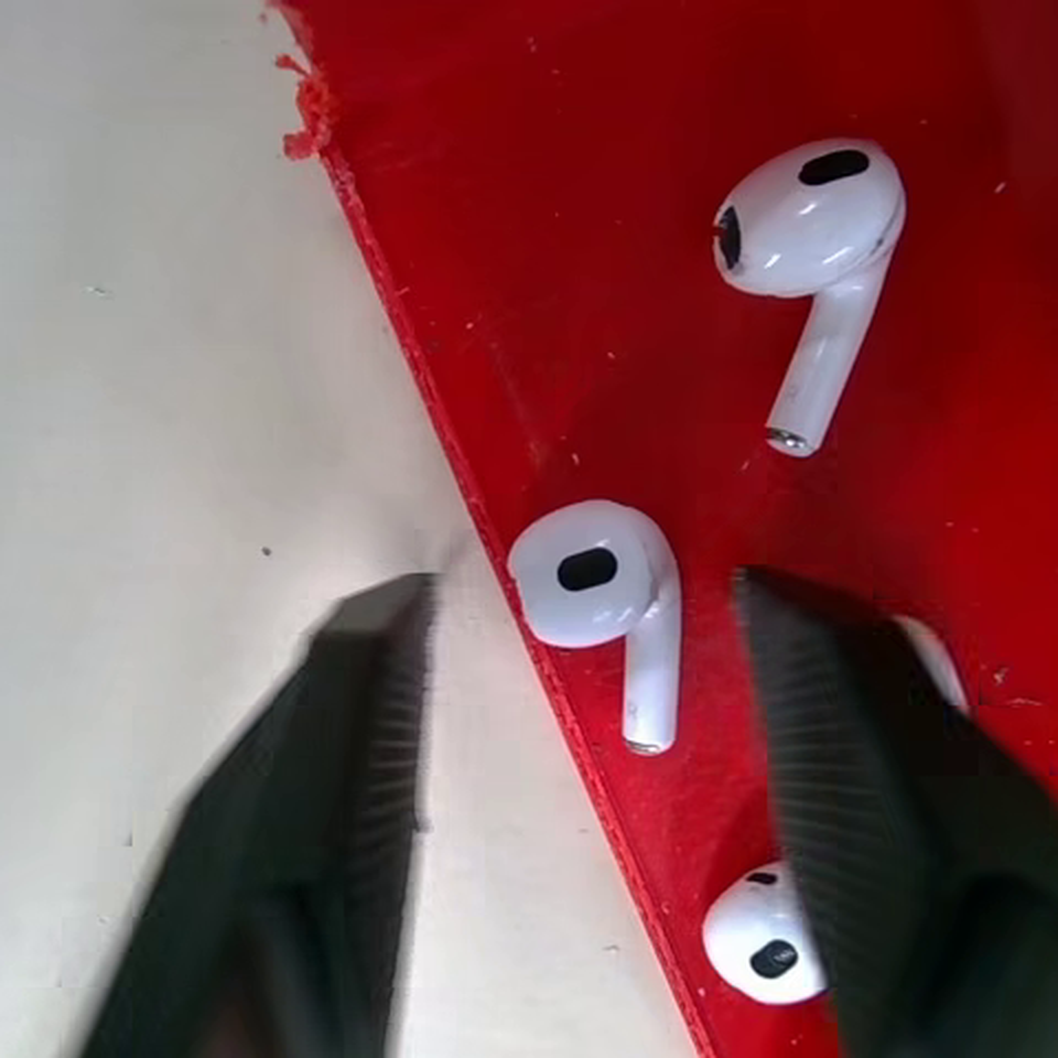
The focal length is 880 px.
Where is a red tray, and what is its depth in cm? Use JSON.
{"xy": [1032, 479], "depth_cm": 10.2}
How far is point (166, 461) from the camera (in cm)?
10.5
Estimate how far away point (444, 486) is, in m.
0.106
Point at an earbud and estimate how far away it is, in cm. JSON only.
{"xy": [812, 225], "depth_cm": 8.6}
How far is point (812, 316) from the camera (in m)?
0.096
